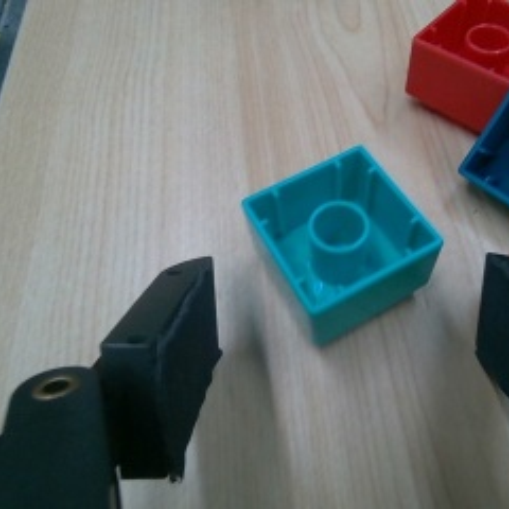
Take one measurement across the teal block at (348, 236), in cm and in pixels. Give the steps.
Real size: about 3.6 cm
Edge pixels: (311, 167), (387, 307)
Size in pixels = sqrt((387 - 311)^2 + (307 - 167)^2) = 159 px
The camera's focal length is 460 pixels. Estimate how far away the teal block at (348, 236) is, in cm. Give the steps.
Depth = focal length * real size / size in pixels = 460 * 3.6 / 159 = 10.4 cm
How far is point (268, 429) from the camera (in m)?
0.099
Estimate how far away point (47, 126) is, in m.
0.149
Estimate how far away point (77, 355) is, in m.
0.109
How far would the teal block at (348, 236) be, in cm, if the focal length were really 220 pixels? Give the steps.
Depth = focal length * real size / size in pixels = 220 * 3.6 / 159 = 5.0 cm
